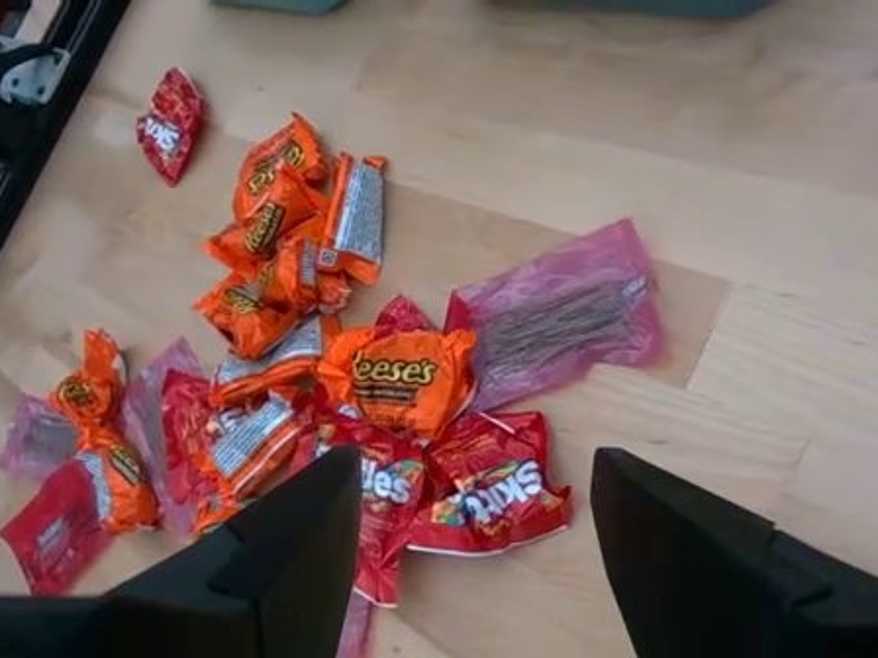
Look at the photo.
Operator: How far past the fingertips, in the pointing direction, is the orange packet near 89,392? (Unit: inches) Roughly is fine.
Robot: 11 in.
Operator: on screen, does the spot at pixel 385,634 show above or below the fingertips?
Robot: Below.
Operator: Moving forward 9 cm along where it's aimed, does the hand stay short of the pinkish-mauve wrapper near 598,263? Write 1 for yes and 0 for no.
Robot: 1
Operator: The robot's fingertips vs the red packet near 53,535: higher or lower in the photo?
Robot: Higher.
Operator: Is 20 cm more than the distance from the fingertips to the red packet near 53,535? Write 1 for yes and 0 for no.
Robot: 0
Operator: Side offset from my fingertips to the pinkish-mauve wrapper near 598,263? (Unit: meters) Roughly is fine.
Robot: Right: 0.07 m.
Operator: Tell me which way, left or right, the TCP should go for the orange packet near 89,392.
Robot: Left.
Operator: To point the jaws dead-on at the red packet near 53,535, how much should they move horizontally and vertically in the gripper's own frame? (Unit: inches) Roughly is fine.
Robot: Left: 10 in, then down: 8 in.
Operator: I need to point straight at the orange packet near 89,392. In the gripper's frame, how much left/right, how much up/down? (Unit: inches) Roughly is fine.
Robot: Left: 9 in, then down: 4 in.
